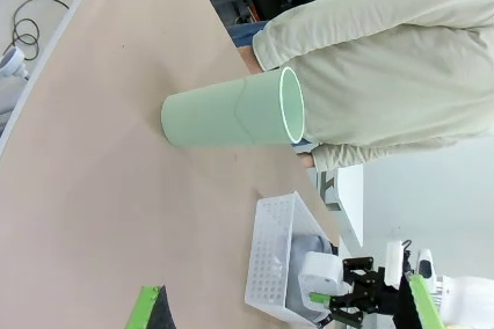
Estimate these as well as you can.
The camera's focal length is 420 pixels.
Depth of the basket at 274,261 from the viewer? 69.2 cm
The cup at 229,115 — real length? 17.4 cm
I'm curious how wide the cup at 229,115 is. 7.2 cm
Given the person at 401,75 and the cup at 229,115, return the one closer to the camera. the cup
